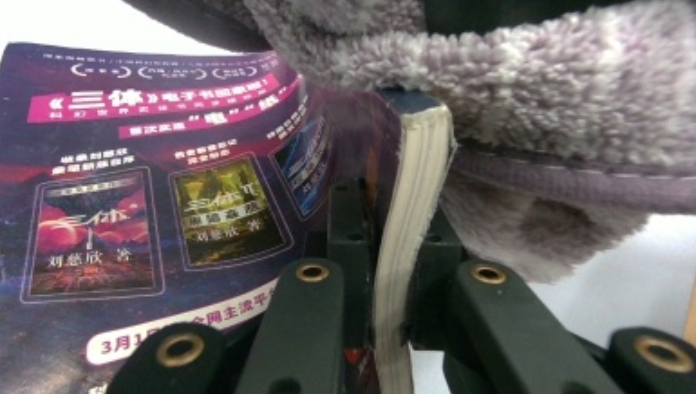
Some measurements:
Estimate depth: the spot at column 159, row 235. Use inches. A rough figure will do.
Depth: 6 inches.
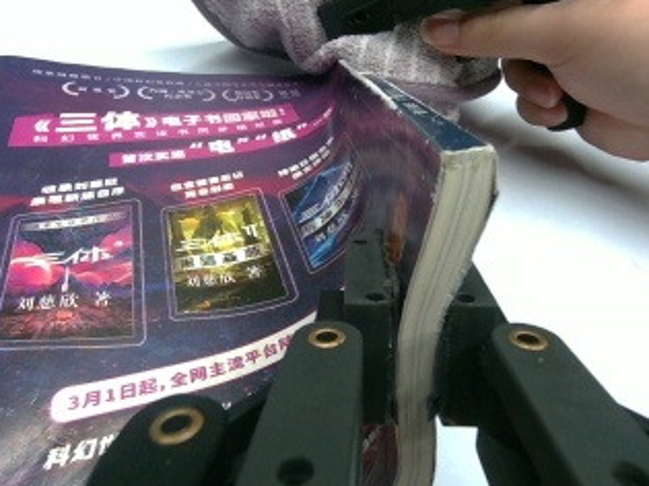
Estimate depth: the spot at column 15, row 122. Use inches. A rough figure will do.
Depth: 8 inches.
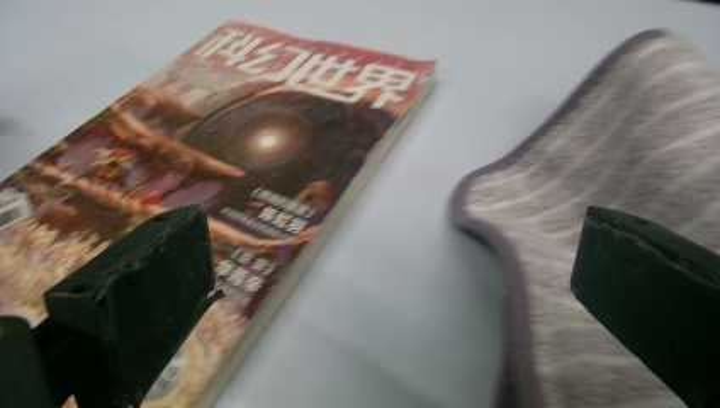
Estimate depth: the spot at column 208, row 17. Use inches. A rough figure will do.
Depth: 13 inches.
